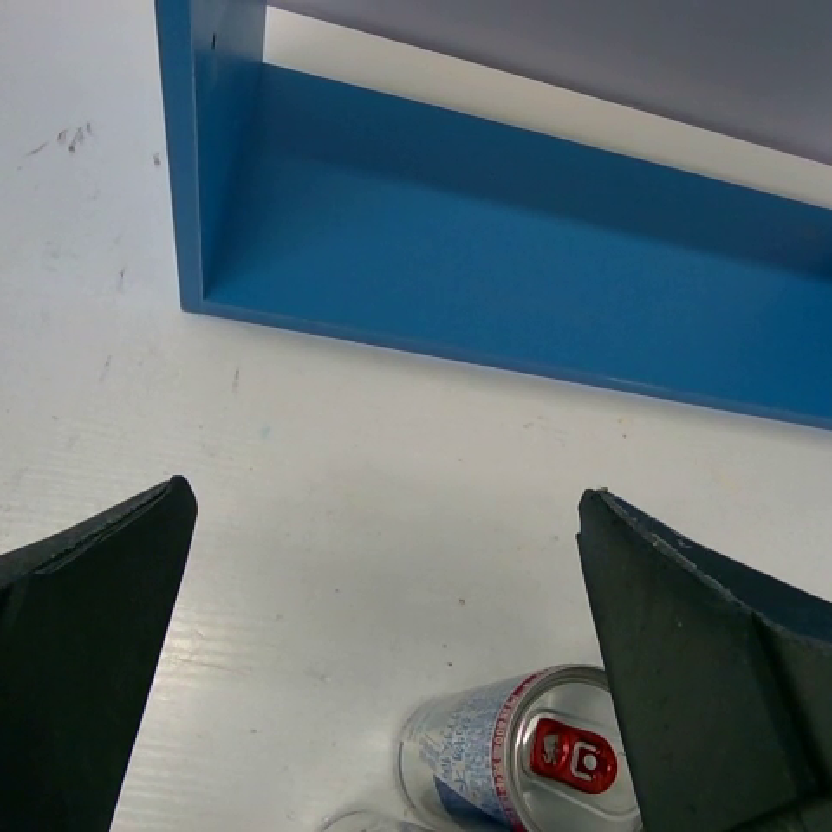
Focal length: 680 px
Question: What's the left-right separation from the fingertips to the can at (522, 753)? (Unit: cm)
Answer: 3.7 cm to the right.

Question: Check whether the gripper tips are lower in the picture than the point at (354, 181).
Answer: Yes.

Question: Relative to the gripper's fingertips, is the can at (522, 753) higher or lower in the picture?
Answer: Lower.

